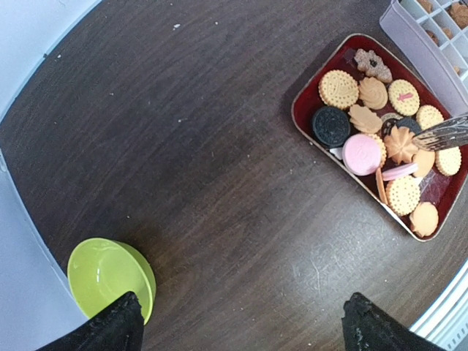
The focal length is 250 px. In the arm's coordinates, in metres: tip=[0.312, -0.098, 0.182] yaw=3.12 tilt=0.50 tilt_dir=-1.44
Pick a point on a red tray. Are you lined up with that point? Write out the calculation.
Red tray: at (441, 189)
Spot straight below the gripper: (255, 242)
Gap right in the image ≈ 0.246 m
Gap up in the image ≈ 0.056 m
Image right, in the arm's axes = (cos(yaw), sin(yaw)) = (cos(3.12), sin(3.12)) = (-1.000, 0.022)
Image up, in the arm's axes = (-sin(yaw), cos(yaw)) = (-0.022, -1.000)
Move = gap right · image right + gap up · image up = 0.246 · (-1.000, 0.022) + 0.056 · (-0.022, -1.000) = (-0.247, -0.051) m
New position = tip + move = (0.312, -0.098) + (-0.247, -0.051) = (0.065, -0.149) m
Distance to move = √((-0.247)² + (-0.051)²) = 0.252 m
Lined up (within 0.02 m)? 0.252 ≥ 0.02, so no
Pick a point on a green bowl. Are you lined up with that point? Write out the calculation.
Green bowl: at (106, 268)
Spot straight below the gripper: (255, 242)
Gap right in the image ≈ -0.181 m
Gap up in the image ≈ -0.041 m
Image right, in the arm's axes = (cos(yaw), sin(yaw)) = (cos(3.12), sin(3.12)) = (-1.000, 0.022)
Image up, in the arm's axes = (-sin(yaw), cos(yaw)) = (-0.022, -1.000)
Move = gap right · image right + gap up · image up = -0.181 · (-1.000, 0.022) + (-0.041) · (-0.022, -1.000) = (0.182, 0.037) m
New position = tip + move = (0.312, -0.098) + (0.182, 0.037) = (0.494, -0.061) m
Distance to move = √(0.182² + 0.037²) = 0.186 m
Lined up (within 0.02 m)? 0.186 ≥ 0.02, so no
